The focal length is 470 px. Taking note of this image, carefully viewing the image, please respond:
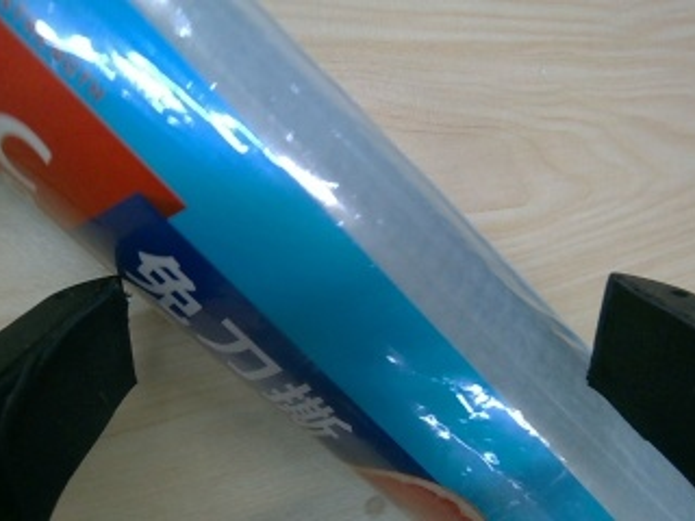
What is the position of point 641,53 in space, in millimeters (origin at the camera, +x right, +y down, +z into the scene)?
(123, -87, 206)

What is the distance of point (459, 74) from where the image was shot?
16.6cm

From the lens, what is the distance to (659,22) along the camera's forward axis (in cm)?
21.2

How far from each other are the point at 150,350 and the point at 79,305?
0.048 metres

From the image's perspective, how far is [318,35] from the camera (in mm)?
145

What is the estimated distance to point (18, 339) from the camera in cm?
6.1

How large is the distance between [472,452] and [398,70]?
12.1 cm

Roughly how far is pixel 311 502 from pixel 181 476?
37 mm

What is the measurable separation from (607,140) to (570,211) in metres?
0.037

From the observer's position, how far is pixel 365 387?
78mm

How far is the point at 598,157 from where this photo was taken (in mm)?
189

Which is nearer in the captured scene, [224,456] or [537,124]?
[224,456]

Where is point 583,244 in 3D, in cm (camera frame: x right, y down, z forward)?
(8.7, -0.6, 18.2)

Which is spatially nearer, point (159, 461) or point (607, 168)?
point (159, 461)

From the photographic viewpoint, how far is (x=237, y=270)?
0.071 meters

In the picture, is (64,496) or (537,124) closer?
(64,496)

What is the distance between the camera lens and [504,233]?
16.7 cm
